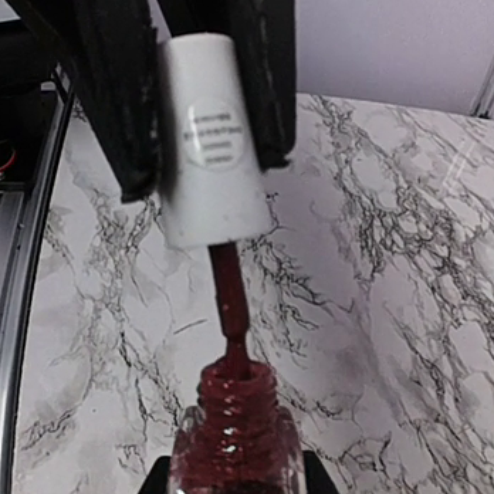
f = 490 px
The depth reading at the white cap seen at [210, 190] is 6.7 cm.
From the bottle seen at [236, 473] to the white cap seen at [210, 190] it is 4.1 cm.
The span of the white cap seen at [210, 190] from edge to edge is 1.2 cm.
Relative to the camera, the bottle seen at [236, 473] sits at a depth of 6.5 cm.
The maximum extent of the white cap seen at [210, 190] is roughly 2.9 cm.
